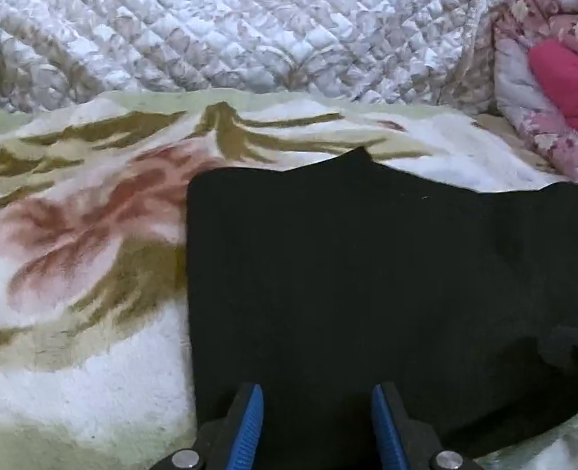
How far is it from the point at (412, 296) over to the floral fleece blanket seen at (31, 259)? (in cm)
About 23 centimeters

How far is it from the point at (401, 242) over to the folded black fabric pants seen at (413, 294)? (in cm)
About 4 centimeters

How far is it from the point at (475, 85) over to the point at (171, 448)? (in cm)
About 70 centimeters

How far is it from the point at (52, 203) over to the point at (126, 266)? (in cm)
About 12 centimeters

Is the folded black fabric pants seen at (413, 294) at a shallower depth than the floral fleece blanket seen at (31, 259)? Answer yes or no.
Yes

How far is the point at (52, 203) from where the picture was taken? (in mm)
About 236 millimeters

